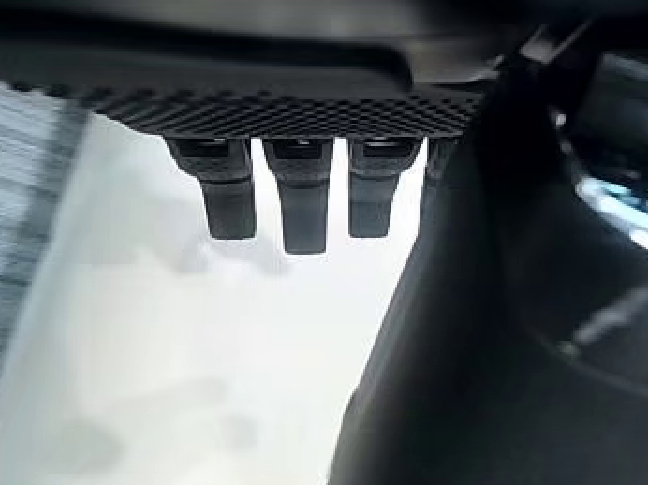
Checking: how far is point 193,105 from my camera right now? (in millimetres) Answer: about 81 millimetres
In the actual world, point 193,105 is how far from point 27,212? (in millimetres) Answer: about 629 millimetres
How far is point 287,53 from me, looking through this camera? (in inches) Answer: about 2.4 inches
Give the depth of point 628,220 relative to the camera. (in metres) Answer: about 0.054 metres
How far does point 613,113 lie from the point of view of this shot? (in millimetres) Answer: about 58 millimetres
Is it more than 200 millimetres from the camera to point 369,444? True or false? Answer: false
